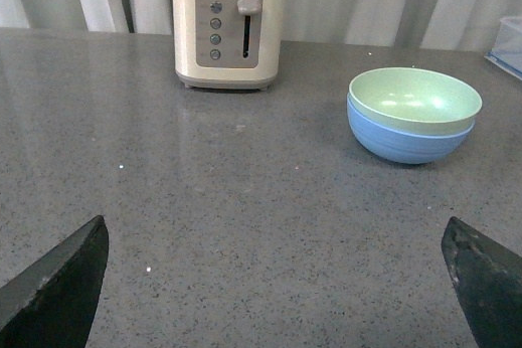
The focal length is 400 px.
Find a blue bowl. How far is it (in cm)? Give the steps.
Position in the image: (398, 146)
Endpoints: (350, 125), (457, 146)
Apparent size = √((457 − 350)² + (146 − 125)²) = 109 px
Physical size ≈ 11.1 cm
Distance from the camera = focal length × physical size ÷ apparent size = 400 × 11.1 ÷ 109 = 40.7 cm
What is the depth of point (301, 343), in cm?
26.7
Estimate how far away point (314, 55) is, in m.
0.758
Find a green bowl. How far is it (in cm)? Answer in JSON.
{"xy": [418, 101], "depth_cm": 50.0}
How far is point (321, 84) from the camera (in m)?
0.639
